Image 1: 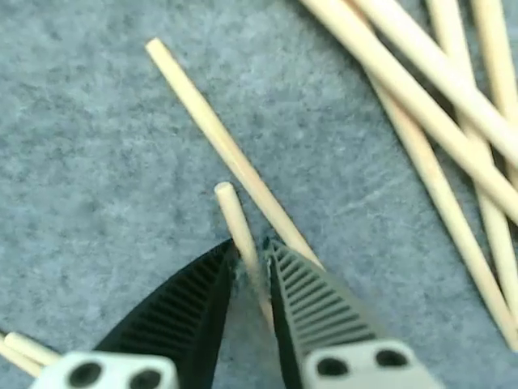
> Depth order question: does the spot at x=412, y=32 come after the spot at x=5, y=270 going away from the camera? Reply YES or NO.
NO
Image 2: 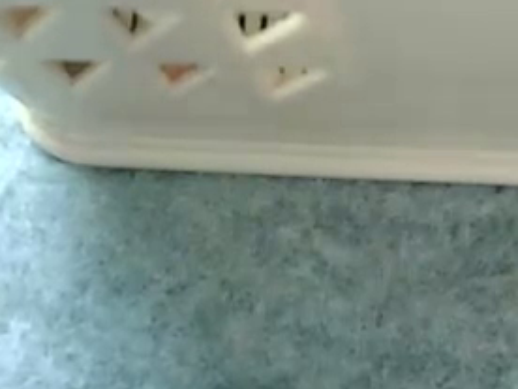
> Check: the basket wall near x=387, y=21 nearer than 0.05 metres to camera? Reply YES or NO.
NO
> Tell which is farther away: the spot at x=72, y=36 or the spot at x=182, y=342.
spot at x=182, y=342
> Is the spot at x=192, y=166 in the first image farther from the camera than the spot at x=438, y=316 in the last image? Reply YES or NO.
NO
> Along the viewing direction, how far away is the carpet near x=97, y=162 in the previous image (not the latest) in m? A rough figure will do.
0.11
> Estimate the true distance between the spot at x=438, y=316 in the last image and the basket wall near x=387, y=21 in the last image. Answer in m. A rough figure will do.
0.06
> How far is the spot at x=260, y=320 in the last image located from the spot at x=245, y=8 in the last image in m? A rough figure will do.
0.06
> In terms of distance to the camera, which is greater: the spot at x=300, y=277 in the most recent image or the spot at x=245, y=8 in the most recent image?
spot at x=300, y=277 in the most recent image
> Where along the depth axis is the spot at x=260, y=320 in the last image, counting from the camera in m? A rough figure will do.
0.15
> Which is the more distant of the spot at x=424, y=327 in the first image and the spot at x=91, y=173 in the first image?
spot at x=424, y=327 in the first image
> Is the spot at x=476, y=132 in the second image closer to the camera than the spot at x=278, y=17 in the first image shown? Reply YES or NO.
NO
